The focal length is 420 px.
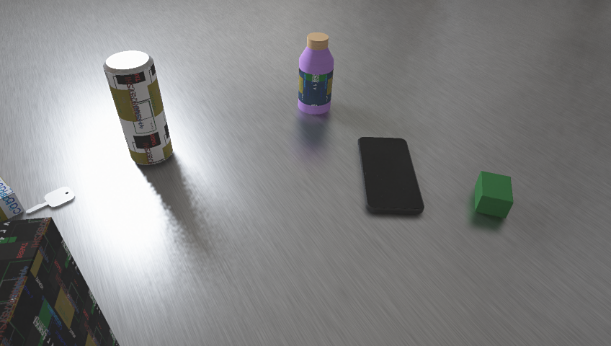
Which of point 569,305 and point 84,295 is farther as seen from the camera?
point 569,305

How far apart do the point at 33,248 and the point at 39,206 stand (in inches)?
11.33

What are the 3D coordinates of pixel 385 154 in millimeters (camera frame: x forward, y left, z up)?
(555, -105, 24)

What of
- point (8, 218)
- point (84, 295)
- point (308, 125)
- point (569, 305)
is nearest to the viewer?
point (84, 295)

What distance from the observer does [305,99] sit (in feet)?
2.054

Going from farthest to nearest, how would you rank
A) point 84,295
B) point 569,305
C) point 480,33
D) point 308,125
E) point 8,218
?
1. point 480,33
2. point 308,125
3. point 8,218
4. point 569,305
5. point 84,295

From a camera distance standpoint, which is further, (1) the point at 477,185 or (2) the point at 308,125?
(2) the point at 308,125

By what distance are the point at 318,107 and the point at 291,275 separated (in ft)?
0.970

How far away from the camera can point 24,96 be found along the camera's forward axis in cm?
65.0

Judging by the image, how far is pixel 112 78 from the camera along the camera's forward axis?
45.4 cm

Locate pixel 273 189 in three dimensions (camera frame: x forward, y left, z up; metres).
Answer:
(0.509, 0.039, -0.021)

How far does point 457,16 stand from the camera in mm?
971

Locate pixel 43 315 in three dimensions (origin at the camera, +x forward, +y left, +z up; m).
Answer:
(0.228, 0.142, -0.077)

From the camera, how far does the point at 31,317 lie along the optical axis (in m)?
0.216

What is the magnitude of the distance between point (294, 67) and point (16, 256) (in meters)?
0.594

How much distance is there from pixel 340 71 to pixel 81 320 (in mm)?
584

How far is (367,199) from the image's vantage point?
0.490 meters

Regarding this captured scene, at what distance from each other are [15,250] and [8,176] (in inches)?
13.92

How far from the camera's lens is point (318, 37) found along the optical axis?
1.914 feet

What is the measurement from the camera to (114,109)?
24.83 inches

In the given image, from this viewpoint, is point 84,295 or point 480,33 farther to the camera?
point 480,33

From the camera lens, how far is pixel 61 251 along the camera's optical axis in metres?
0.256

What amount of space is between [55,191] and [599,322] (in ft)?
1.917
